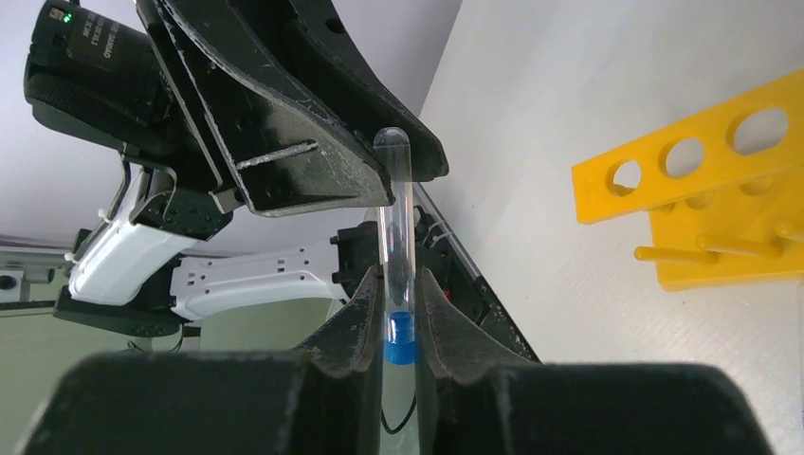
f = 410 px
- how far the tube @ x=392, y=142 from gripper fingers
In mm, please.
- 49 millimeters
